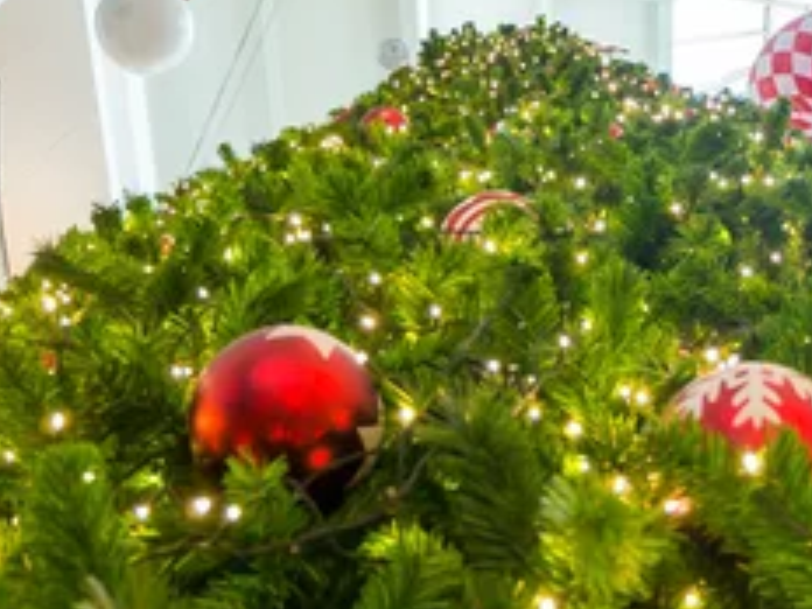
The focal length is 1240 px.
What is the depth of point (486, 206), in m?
2.74
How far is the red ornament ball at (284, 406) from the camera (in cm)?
130.6
